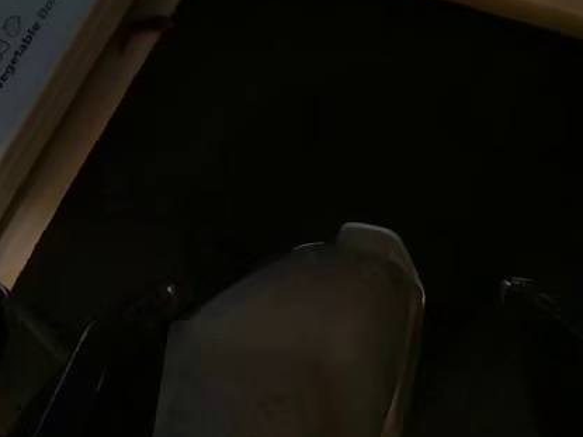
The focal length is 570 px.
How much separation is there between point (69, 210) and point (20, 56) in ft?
0.524

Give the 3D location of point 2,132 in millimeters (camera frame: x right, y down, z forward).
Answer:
(-287, -86, 557)

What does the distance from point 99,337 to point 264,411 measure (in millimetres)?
45

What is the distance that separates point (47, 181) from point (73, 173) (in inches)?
1.28

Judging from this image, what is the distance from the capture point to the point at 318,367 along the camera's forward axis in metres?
0.139

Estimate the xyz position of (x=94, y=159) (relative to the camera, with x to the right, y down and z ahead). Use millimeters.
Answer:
(-205, -63, 590)

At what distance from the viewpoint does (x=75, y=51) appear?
57.8cm

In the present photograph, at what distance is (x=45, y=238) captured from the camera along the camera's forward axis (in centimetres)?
59.8

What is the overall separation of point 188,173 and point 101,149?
0.100 m

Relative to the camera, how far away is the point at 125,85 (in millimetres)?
634

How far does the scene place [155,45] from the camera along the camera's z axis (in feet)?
2.033

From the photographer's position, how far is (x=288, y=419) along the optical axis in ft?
0.400

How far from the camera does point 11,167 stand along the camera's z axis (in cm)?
59.6

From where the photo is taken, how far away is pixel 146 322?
0.093m

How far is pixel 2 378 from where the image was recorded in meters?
0.331

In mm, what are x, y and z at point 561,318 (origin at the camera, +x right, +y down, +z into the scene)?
(43, 16, 89)

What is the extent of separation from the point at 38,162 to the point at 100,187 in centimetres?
10.3

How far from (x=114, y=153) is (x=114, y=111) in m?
0.045
